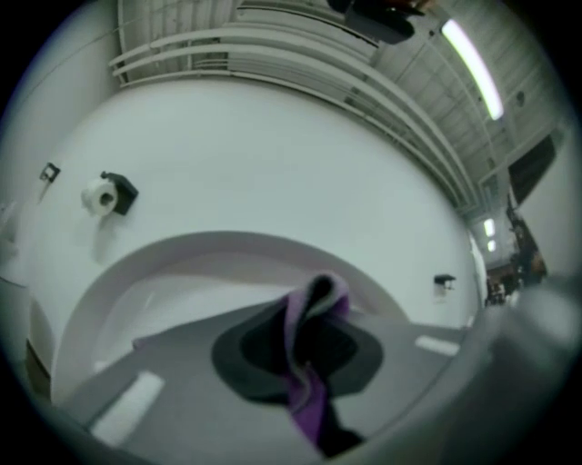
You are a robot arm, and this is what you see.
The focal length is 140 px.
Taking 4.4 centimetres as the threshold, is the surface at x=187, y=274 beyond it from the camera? Yes
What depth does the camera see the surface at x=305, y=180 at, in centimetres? 46.1 centimetres or so.
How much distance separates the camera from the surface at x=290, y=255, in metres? Roughly 0.114 metres from the viewpoint.
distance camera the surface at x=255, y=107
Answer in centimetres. The surface at x=255, y=107 sits about 60.9 centimetres away.
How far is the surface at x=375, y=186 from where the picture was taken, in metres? Close to 0.605 metres.
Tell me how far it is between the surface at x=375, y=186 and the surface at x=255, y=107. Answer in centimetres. roughly 79.5 centimetres
